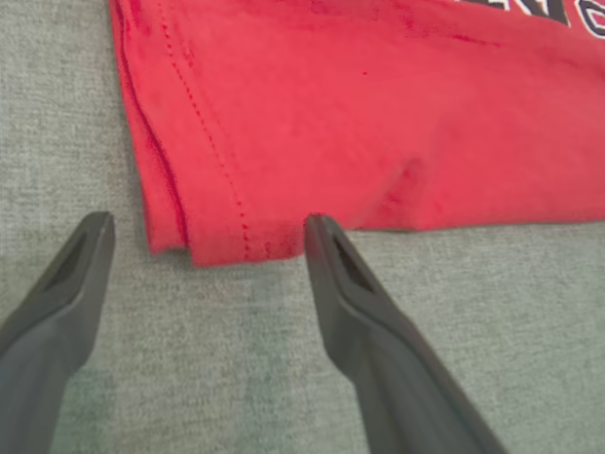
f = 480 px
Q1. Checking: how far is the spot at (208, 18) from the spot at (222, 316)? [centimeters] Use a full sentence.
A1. The segment joining the spot at (208, 18) and the spot at (222, 316) has a length of 8.4 cm.

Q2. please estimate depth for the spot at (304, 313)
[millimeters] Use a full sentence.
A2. The spot at (304, 313) has a depth from the camera of 130 mm.

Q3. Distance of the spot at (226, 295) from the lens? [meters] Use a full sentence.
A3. Seen from the camera, the spot at (226, 295) lies at a depth of 0.119 m.

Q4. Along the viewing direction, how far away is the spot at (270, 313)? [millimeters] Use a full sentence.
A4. From where the picture was taken, the spot at (270, 313) is about 125 mm away.

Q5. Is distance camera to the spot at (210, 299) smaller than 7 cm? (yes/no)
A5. no

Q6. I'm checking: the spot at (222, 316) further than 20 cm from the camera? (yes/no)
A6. no

